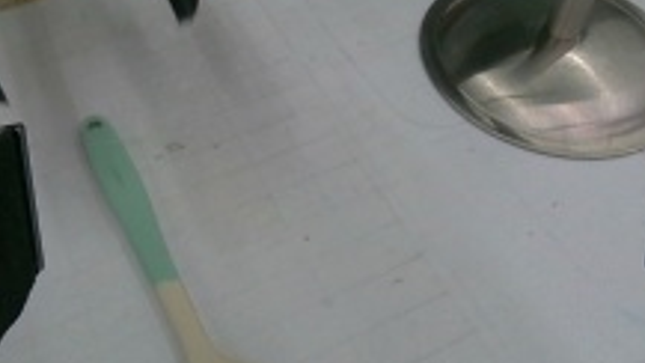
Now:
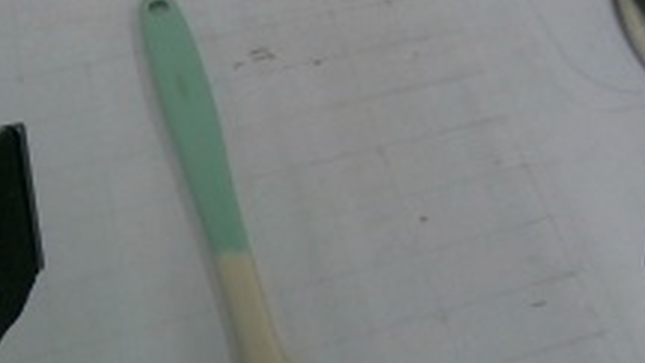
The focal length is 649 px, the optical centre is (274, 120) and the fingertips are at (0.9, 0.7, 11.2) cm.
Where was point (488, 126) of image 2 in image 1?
[346, 167]
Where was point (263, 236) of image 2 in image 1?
[189, 270]
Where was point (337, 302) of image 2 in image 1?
[249, 305]
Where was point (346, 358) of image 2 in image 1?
[260, 343]
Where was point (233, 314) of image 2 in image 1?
[172, 326]
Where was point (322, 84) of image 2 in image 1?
[221, 159]
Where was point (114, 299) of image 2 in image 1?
[81, 332]
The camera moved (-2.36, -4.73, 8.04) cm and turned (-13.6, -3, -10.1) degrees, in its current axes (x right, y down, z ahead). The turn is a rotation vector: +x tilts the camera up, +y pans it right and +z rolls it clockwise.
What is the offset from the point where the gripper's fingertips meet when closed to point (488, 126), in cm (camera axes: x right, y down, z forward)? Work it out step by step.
Match in image 1: (346, 167)
Lens distortion: small
Without the rotation = (346, 167) rotated by (13.6, 3, 10.1) degrees = (386, 28)
Shift in x = 386 - 488 = -102 px
Pixels from centre = 386 - 274 = 112 px
Depth = (focal length * move right - pixels from centre * move ahead) / shift = (649 * (-2.36) - 112 * 8.04) / (-102) = (-1531.64 - 900.48) / (-102) = -2432.12 / (-102) = 23.8 cm
Right of the camera = (x - centre x) * depth / focal length = (488 - 274) * 23.8 / 649 = 7.8 cm
Down from the camera = (y - centre y) * depth / focal length = (126 - 120) * 23.8 / 649 = 0.2 cm
From the fingertips = (right, down, depth) - fingertips = (7.8, 0.2, 23.8) - (0.9, 0.7, 11.2) = (6.9, -0.5, 12.6) cm
Between the fingers? no
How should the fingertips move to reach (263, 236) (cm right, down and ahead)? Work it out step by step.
Match in image 1: (189, 270)
Lens distortion: small
Without the rotation = (189, 270) rotated by (13.6, 3, 10.1) degrees = (214, 100)
Shift in y = 100 - 236 = -136 px
Pixels from centre = 100 - 120 = -20 px
Depth = (focal length * move down - pixels from centre * move ahead) / shift = (649 * (-4.73) - (-20) * 8.04) / (-136) = (-3069.77 - (-160.8)) / (-136) = -2908.97 / (-136) = 21.4 cm
Right of the camera = (x - centre x) * depth / focal length = (263 - 274) * 21.4 / 649 = -0.4 cm
Down from the camera = (y - centre y) * depth / focal length = (236 - 120) * 21.4 / 649 = 3.8 cm
From the fingertips = (right, down, depth) - fingertips = (-0.4, 3.8, 21.4) - (0.9, 0.7, 11.2) = (-1.3, 3.1, 10.2) cm
Between the fingers? no
